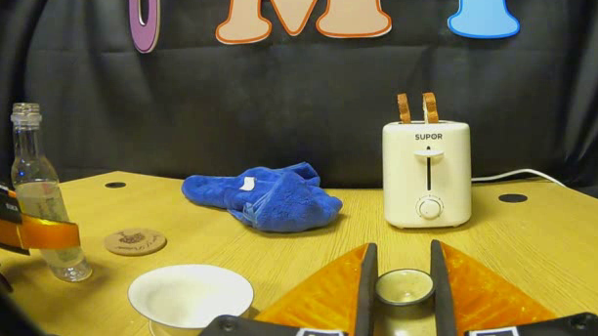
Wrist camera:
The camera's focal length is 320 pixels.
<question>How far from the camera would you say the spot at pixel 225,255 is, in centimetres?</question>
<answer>40.0</answer>
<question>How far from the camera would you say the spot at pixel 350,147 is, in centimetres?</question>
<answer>68.4</answer>
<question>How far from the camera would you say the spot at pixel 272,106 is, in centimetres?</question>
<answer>68.2</answer>
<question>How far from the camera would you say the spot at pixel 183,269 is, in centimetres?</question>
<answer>23.2</answer>
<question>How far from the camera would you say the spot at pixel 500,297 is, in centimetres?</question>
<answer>8.5</answer>
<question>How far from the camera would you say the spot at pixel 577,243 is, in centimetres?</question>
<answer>26.6</answer>
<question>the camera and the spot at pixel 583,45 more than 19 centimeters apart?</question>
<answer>Yes</answer>
